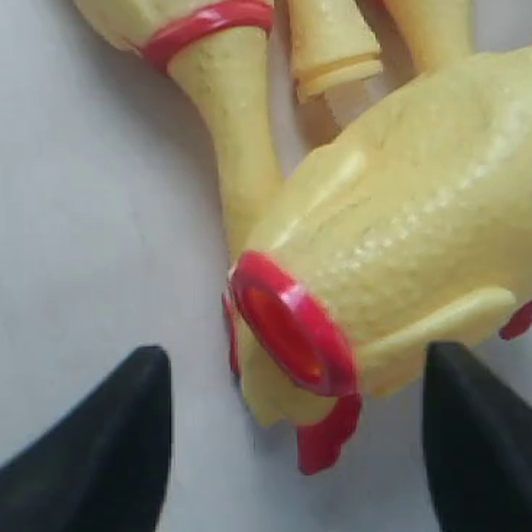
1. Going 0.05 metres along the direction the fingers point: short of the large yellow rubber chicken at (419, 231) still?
yes
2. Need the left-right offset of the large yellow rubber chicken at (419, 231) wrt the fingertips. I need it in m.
0.03 right
